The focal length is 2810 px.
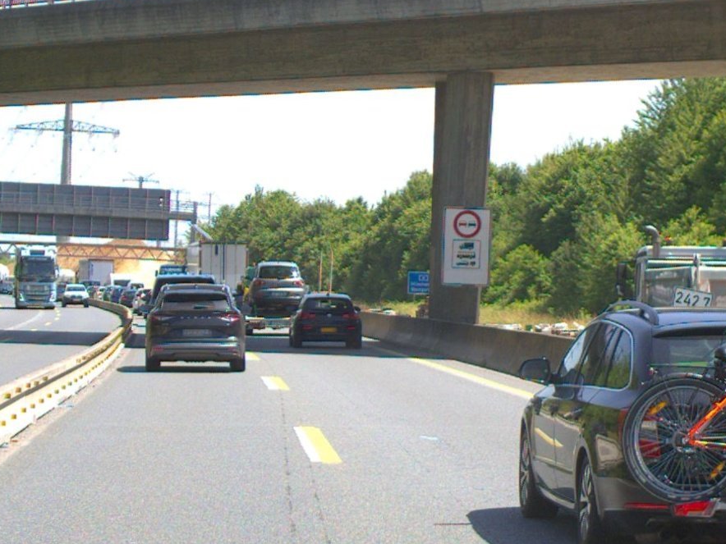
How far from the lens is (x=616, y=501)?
1590 centimetres

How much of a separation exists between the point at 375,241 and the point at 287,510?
176 feet

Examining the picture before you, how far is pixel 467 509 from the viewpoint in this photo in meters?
19.4

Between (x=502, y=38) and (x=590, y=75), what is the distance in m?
3.65

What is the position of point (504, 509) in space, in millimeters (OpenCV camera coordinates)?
(978, 1633, 19394)

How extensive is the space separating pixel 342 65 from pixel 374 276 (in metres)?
8.71

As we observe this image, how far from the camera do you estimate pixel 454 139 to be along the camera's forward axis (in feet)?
259

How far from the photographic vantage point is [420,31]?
249ft

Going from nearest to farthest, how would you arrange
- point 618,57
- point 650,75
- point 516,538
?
point 516,538 < point 618,57 < point 650,75

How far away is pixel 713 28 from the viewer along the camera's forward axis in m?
67.2

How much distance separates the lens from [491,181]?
74467 millimetres

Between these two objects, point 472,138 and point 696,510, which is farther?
point 472,138

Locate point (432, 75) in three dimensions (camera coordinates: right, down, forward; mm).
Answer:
(1906, -5405, 77985)

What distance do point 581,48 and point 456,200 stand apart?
884cm

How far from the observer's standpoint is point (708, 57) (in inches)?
2653

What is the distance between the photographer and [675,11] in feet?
223

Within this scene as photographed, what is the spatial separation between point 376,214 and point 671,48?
8.79 meters

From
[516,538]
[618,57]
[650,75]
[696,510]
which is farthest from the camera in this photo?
[650,75]

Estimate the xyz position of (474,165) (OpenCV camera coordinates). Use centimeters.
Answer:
(299, -285, 7559)

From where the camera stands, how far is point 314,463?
24093mm

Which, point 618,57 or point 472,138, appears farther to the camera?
point 472,138

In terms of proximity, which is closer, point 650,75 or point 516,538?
point 516,538

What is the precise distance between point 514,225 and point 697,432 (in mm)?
57284
